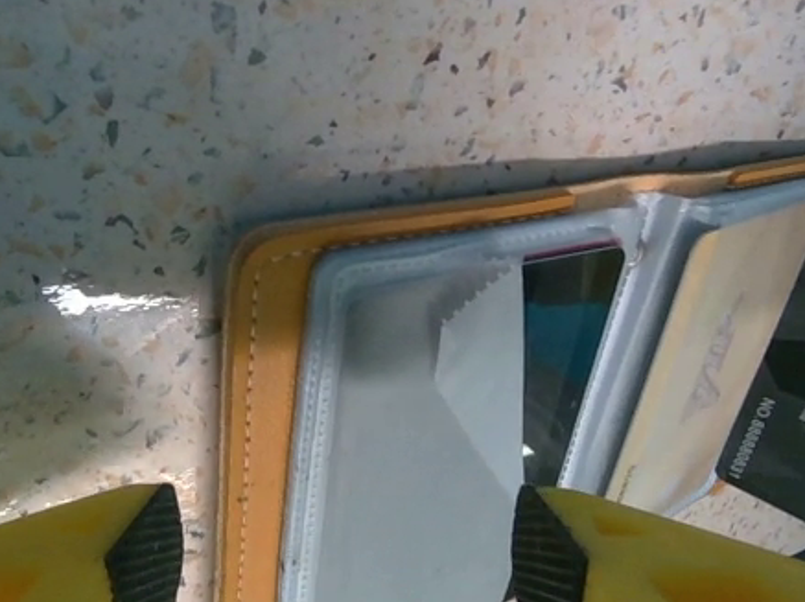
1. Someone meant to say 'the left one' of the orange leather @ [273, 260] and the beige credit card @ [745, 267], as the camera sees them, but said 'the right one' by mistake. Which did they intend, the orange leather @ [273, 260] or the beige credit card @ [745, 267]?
the orange leather
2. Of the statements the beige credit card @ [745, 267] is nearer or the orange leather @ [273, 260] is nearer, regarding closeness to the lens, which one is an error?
the beige credit card is nearer
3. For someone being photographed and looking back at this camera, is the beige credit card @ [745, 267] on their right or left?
left
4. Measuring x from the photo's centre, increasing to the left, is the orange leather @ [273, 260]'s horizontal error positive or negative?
positive
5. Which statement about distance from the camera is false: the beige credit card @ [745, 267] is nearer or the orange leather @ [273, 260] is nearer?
the beige credit card is nearer
